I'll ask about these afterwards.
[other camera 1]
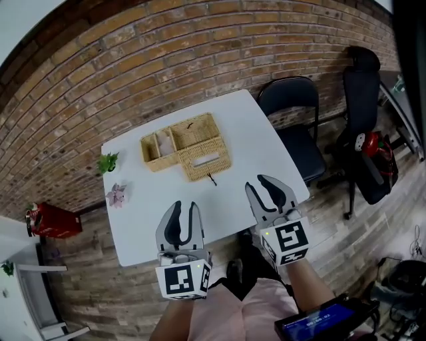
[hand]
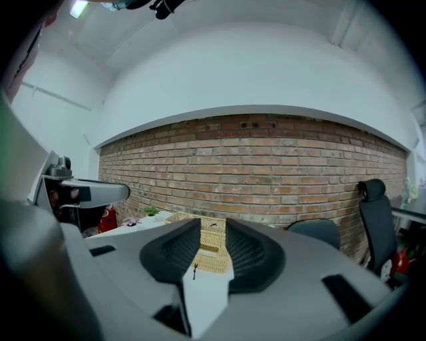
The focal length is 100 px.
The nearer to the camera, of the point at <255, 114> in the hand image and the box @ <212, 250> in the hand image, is the box @ <212, 250> in the hand image.
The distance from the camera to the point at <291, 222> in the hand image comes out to 48 cm.
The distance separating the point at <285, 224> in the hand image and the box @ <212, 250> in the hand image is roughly 49 cm.
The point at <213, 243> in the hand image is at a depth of 30 cm.
